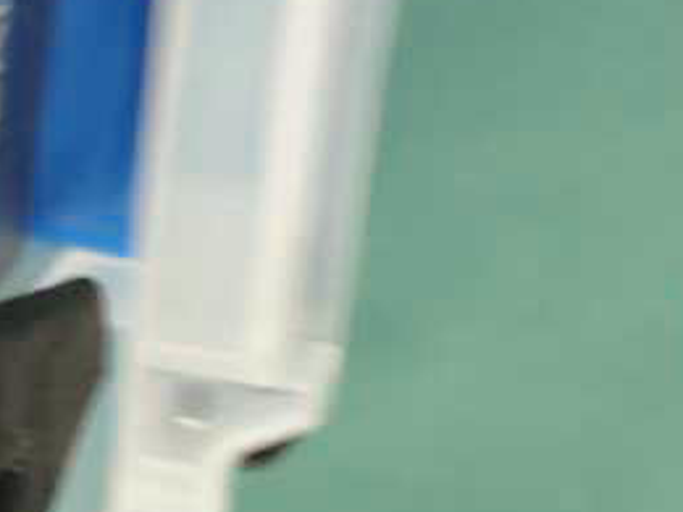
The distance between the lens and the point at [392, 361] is 15.4 inches.
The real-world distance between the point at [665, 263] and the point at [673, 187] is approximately 0.7 inches.
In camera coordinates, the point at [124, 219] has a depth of 13.8 inches.
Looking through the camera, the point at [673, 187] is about 14.7 inches away.
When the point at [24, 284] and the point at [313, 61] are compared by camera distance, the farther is the point at [24, 284].
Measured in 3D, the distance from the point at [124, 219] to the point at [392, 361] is 3.0 inches.
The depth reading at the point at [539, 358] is 15.3 inches.
